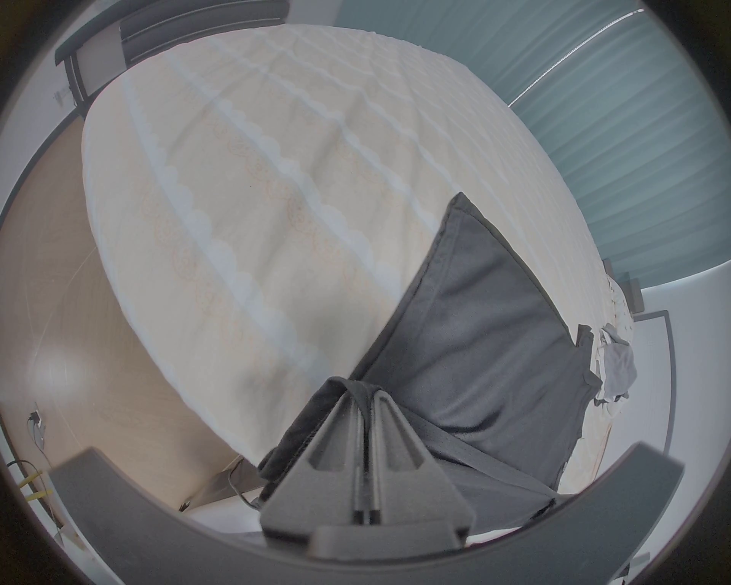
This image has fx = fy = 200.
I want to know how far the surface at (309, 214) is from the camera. Around 12.9 centimeters.
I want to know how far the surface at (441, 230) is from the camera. Around 17.1 centimeters.
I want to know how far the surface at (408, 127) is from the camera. Around 19.5 centimeters.
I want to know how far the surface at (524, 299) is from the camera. Around 19.5 centimeters.
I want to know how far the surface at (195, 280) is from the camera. Around 9.4 centimeters.
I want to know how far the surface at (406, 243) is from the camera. Around 15.5 centimeters.
